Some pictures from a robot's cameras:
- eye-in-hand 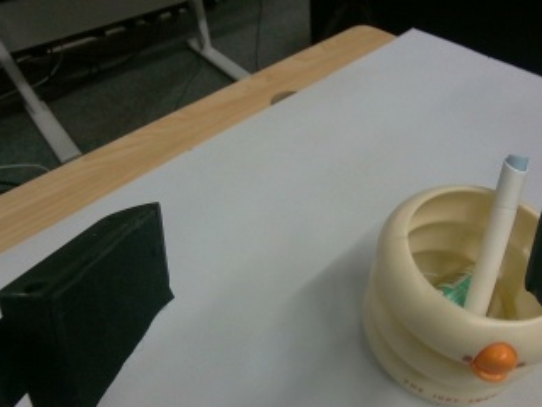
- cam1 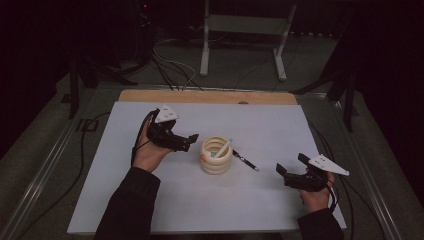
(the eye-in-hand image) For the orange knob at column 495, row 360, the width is 0.018 m.
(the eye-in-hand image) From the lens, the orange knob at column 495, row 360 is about 0.153 m away.
